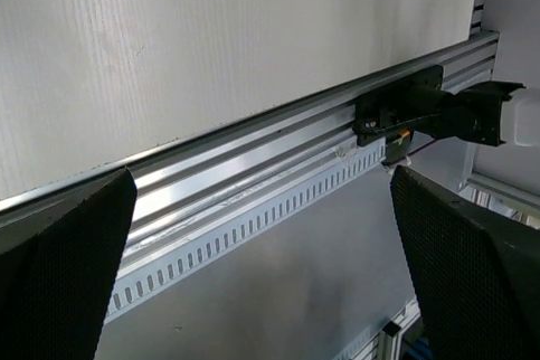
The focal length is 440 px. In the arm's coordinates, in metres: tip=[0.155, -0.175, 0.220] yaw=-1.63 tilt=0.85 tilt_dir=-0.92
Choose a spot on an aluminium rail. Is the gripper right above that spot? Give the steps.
Aluminium rail: pixel (240, 173)
Spot straight below the gripper: (61, 63)
Gap right in the image ≈ 0.156 m
Gap up in the image ≈ -0.144 m
Image right, in the arm's axes = (cos(yaw), sin(yaw)) = (cos(-1.63), sin(-1.63)) = (-0.059, -0.998)
Image up, in the arm's axes = (-sin(yaw), cos(yaw)) = (0.998, -0.059)
Move = gap right × image right + gap up × image up = 0.156 × (-0.059, -0.998) + (-0.144) × (0.998, -0.059) = (-0.153, -0.147) m
New position = tip + move = (0.155, -0.175) + (-0.153, -0.147) = (0.002, -0.322) m
Distance to move = √((-0.153)² + (-0.147)²) = 0.212 m
Lined up (within 0.02 m)? 0.212 ≥ 0.02, so no
